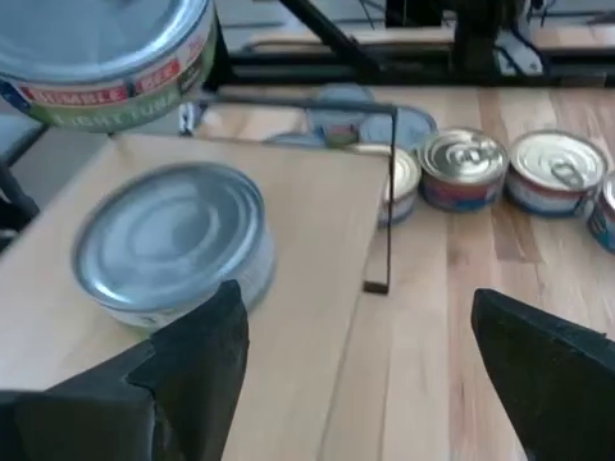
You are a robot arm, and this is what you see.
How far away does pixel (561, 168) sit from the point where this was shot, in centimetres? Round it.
37

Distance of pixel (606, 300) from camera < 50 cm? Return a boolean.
true

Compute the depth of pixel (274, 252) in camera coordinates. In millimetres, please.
209

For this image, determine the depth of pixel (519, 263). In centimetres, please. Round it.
36

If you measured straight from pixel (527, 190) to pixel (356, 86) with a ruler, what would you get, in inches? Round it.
10

